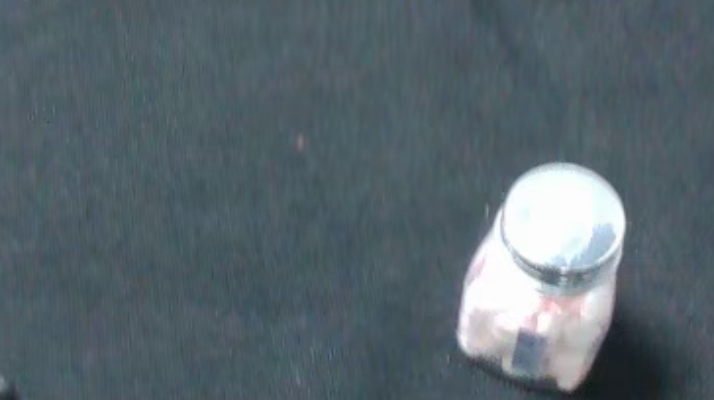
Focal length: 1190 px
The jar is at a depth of 30 centimetres.
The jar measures 4 centimetres across.
